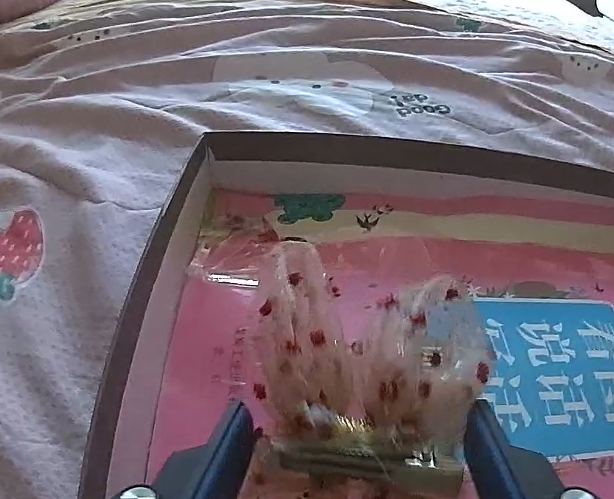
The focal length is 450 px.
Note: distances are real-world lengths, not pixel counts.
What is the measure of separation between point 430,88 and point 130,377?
329mm

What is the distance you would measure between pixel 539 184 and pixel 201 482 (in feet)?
0.781

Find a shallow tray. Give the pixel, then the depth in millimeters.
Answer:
(135,304), 151 millimeters

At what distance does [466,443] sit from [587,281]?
0.521 ft

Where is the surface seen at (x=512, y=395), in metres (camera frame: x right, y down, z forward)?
(0.081, 0.057, 0.160)

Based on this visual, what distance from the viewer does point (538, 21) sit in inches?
27.12

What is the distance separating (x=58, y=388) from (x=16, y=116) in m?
0.290

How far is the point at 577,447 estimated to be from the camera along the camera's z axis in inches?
5.59

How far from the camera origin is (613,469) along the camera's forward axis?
0.134 m

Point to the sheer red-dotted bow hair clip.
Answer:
(371, 378)

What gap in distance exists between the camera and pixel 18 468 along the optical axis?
127 millimetres

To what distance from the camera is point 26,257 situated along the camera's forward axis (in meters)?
0.205

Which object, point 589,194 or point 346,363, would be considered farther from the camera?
point 589,194

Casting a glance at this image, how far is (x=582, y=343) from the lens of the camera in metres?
0.179

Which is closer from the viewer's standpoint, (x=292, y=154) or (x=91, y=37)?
(x=292, y=154)

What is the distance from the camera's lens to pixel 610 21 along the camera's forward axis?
62.24 inches

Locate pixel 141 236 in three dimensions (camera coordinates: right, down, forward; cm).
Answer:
(-8.2, -0.8, 21.6)

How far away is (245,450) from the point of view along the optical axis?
104mm

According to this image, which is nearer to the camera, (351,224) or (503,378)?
(503,378)
